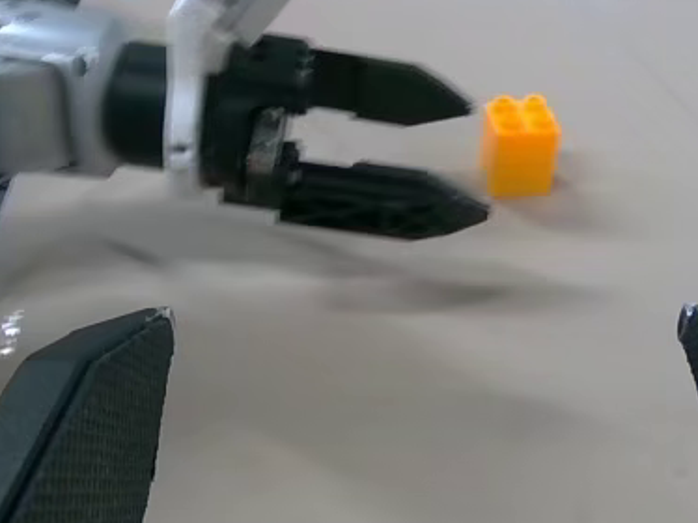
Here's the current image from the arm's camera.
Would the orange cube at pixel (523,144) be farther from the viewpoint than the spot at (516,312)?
yes
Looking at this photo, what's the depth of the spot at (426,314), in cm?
That's 29.3 centimeters.
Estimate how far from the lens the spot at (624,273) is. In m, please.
About 0.310 meters from the camera.
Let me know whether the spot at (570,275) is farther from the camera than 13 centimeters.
yes
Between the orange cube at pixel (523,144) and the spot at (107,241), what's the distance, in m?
I'd say 0.197 meters.
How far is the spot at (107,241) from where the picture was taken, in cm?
33.9 centimeters from the camera.
